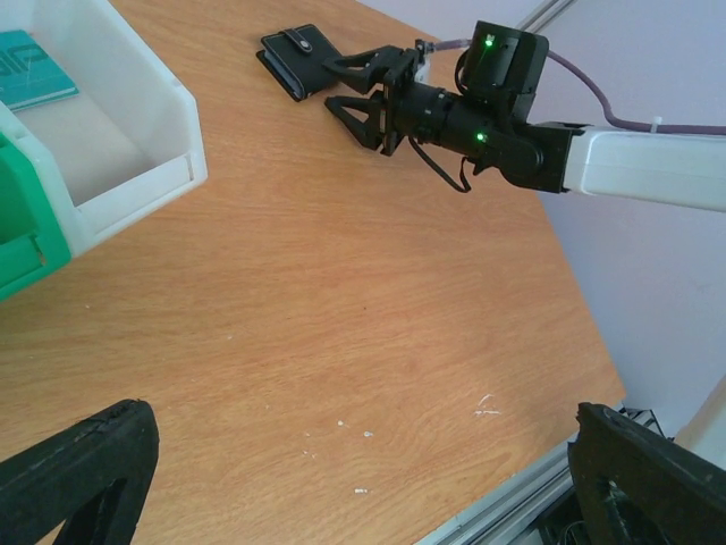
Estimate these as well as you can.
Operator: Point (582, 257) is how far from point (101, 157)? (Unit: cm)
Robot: 75.8 cm.
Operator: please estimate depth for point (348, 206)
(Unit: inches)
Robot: 19.2 in.
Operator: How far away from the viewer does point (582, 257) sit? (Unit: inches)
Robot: 31.3 in.
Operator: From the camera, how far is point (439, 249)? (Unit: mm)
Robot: 558 mm.
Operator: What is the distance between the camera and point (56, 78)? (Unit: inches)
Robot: 13.0 in.
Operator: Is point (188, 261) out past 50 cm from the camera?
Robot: No.
